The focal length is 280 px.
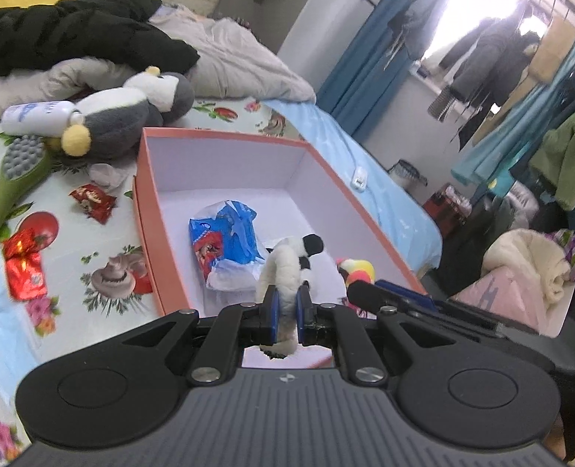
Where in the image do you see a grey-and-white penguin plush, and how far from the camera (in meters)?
(122, 113), 0.350 meters

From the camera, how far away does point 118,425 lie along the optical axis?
38 millimetres

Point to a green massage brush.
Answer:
(19,172)

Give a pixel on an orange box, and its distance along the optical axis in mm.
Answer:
(230, 137), 412 mm

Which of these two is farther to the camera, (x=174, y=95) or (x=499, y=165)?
(x=499, y=165)

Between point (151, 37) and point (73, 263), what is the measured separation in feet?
1.680

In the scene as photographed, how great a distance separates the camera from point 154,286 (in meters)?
0.292

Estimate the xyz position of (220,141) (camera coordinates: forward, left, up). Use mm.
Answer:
(407, 105, 143)

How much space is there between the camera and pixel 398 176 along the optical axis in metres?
2.149

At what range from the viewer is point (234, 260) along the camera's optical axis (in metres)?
0.319

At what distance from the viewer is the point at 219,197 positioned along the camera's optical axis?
47.6cm

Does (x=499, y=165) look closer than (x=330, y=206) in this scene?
No

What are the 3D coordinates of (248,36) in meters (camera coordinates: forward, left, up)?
(1.084, 0.191, 0.950)

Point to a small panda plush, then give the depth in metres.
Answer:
(313,245), 0.404 metres

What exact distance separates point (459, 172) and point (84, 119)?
4.790 ft

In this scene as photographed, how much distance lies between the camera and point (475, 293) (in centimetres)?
114.8

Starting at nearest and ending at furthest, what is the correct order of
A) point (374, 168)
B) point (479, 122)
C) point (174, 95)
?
point (174, 95) → point (374, 168) → point (479, 122)

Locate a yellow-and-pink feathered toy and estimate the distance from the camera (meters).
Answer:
[358, 271], 0.206 meters

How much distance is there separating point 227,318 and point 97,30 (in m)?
0.686

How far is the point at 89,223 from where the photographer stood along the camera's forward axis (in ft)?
1.063

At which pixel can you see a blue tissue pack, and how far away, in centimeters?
(224, 241), 36.7 centimeters

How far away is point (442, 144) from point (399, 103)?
1.759 feet

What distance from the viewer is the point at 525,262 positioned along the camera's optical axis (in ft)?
3.256
